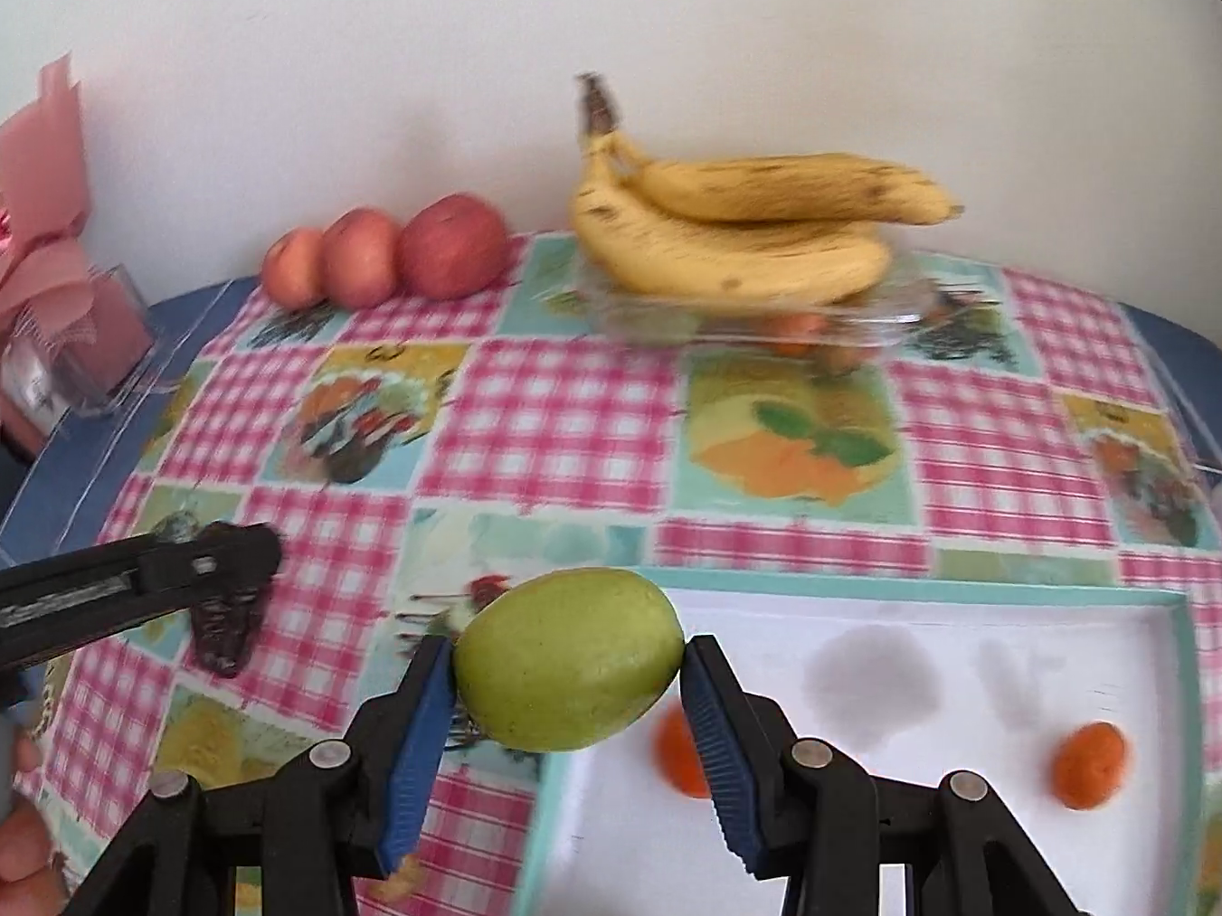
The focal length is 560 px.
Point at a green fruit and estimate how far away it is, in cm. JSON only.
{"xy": [571, 670], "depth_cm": 10.4}
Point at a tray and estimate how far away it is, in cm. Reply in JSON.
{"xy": [865, 586], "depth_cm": 18.2}
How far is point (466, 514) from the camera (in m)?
0.262
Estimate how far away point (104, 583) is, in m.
0.091
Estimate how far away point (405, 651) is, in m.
0.235
